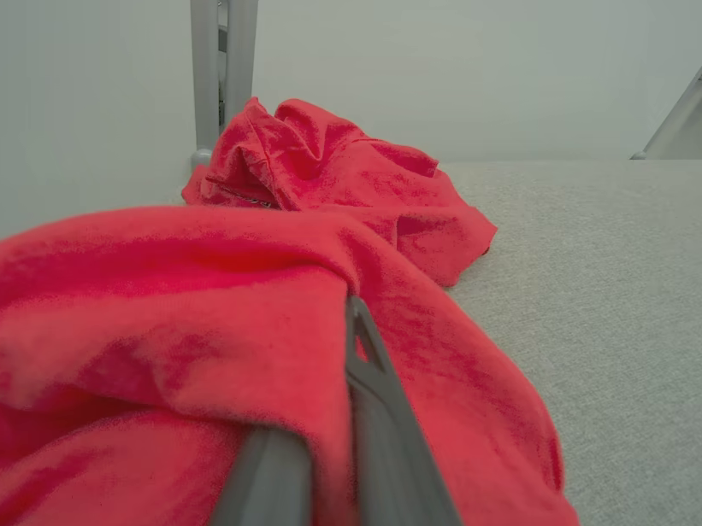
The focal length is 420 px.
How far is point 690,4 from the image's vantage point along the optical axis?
0.692 m

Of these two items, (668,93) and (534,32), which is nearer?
(534,32)

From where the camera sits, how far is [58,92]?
45.4 cm

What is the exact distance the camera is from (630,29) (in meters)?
0.680

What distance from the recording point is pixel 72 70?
446 millimetres

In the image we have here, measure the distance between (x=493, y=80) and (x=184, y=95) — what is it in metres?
0.453

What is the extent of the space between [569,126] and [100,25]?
0.733m

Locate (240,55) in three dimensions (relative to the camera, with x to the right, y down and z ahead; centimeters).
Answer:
(-13.5, -25.4, 50.4)

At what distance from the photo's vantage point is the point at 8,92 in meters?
0.434

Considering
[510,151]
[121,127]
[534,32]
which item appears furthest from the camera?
[510,151]

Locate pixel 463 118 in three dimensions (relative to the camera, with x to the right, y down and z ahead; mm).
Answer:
(177, -227, 672)

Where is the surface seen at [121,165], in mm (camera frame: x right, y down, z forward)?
(-304, -130, 531)

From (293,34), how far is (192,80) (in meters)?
0.137

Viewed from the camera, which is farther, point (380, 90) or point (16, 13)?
point (380, 90)

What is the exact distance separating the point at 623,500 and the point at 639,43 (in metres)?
0.781

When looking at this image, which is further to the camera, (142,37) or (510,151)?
(510,151)

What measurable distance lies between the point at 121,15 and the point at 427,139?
44.8 centimetres

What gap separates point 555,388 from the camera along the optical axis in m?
0.220

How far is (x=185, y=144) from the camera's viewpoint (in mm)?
544

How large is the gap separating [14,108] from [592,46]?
81.8 cm

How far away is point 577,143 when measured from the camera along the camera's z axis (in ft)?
2.589

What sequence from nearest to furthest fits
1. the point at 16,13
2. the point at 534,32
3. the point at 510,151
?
1. the point at 16,13
2. the point at 534,32
3. the point at 510,151

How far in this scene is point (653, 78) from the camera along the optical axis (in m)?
0.762
